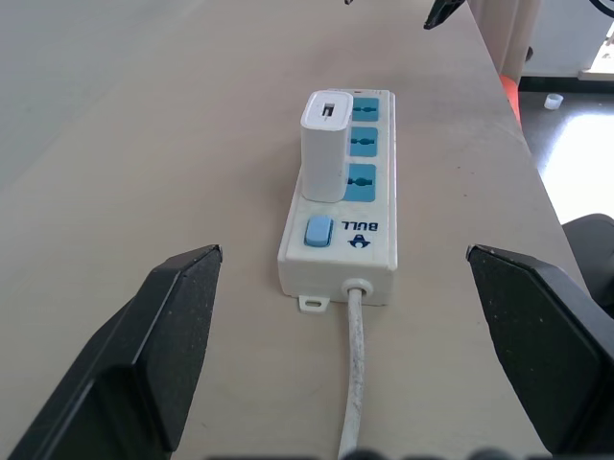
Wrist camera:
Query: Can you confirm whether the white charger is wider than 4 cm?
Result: nope
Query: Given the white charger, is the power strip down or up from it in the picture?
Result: down
